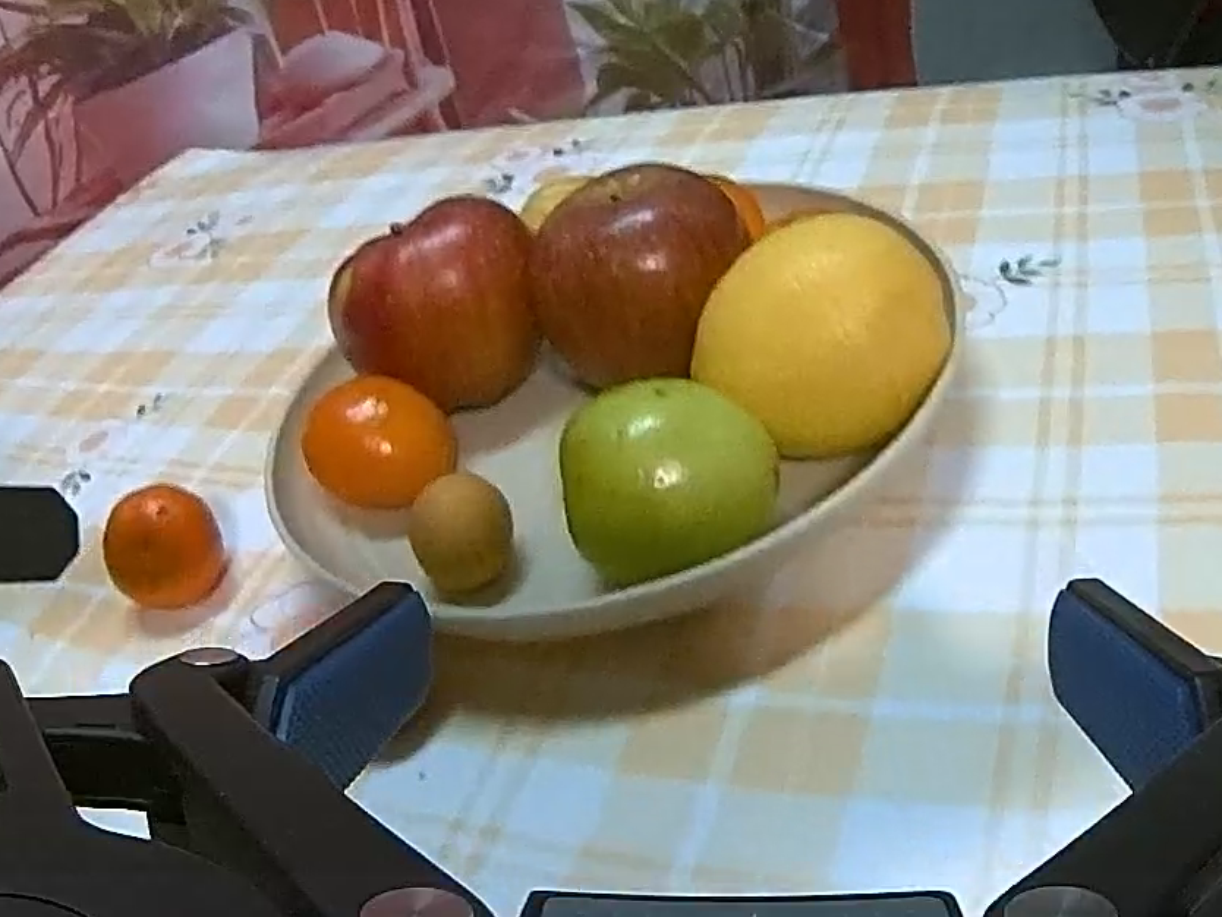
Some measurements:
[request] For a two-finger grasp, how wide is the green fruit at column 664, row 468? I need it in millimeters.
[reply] 46
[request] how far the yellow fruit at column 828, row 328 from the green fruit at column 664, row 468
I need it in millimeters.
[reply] 49
